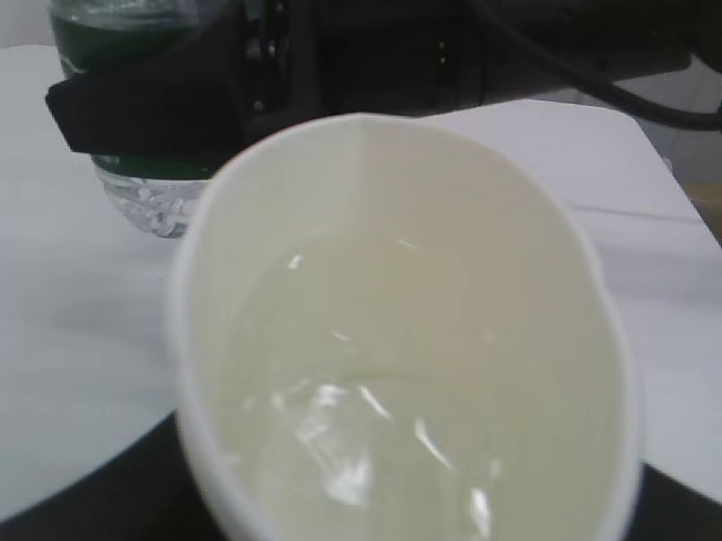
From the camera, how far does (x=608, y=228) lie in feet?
1.052

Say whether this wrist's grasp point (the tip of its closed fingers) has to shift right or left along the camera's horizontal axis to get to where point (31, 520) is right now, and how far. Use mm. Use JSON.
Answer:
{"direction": "left", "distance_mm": 41}

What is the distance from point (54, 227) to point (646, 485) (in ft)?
0.965

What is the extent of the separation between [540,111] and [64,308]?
1.305 feet

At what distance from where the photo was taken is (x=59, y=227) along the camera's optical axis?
28.9 centimetres

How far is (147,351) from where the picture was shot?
219 millimetres

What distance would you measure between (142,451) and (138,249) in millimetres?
211

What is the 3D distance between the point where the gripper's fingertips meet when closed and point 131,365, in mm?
130

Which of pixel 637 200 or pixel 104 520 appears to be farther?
pixel 637 200

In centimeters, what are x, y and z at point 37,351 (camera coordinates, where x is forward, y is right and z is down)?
(21.6, -12.5, 3.8)

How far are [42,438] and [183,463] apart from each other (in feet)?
0.418

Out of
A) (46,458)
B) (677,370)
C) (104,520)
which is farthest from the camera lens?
(677,370)

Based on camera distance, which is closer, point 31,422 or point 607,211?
point 31,422

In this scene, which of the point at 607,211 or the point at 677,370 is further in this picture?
the point at 607,211

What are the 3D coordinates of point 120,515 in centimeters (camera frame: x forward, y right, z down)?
(6.7, -2.9, 3.2)

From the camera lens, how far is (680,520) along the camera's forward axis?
6.3cm

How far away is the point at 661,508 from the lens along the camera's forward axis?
0.066m

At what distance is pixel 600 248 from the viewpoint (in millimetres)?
302

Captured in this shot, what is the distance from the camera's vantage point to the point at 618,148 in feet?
1.376

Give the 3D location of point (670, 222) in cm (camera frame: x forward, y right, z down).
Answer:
(33.0, 18.2, -1.7)

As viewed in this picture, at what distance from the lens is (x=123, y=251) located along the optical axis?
274 millimetres

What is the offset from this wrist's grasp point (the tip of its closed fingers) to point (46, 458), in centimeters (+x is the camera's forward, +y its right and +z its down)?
(5.8, -10.3, 3.4)

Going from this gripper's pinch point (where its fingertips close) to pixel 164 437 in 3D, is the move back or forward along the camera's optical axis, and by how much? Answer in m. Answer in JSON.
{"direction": "back", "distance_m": 0.034}

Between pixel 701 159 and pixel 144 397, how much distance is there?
6.698 ft

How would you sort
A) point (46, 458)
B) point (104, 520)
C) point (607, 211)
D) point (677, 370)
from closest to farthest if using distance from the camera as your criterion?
1. point (104, 520)
2. point (46, 458)
3. point (677, 370)
4. point (607, 211)

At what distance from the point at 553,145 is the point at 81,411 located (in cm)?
35.4

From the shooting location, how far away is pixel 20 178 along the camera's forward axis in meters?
0.328
